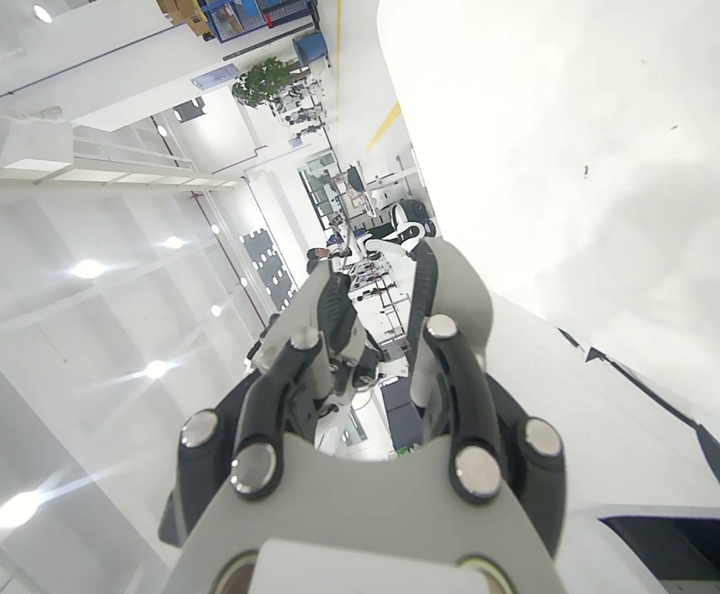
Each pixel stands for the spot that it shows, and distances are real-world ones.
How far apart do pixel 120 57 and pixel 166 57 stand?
56.8 centimetres

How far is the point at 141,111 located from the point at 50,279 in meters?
2.691

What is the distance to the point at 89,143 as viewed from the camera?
181.56 inches

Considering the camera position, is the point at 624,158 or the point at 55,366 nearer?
the point at 624,158

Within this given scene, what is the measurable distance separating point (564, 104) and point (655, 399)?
1.515 m

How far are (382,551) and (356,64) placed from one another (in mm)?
4101

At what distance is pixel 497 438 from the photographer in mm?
68

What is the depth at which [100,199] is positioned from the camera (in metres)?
5.043

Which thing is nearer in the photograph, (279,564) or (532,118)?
(279,564)

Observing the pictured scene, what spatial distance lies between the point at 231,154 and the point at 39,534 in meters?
6.470

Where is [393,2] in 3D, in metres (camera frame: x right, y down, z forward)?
(0.054, -0.475, 0.414)

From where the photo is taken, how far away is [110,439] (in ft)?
14.298

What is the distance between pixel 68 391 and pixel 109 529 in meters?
1.887

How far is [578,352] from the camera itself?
5.122ft

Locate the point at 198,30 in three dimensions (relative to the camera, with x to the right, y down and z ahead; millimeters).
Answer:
(-2054, -3398, 3396)

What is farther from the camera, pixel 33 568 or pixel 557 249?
pixel 33 568

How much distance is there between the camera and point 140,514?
14.685 ft

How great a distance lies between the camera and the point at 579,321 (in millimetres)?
349

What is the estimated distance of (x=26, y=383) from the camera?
372.3 centimetres

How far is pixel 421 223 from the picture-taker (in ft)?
8.971

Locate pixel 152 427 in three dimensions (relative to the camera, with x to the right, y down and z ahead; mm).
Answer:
(-3149, 1937, 4846)

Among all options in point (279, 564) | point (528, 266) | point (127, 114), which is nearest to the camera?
point (279, 564)

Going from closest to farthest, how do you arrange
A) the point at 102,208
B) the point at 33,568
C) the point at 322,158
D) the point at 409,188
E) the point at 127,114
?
1. the point at 409,188
2. the point at 33,568
3. the point at 127,114
4. the point at 102,208
5. the point at 322,158
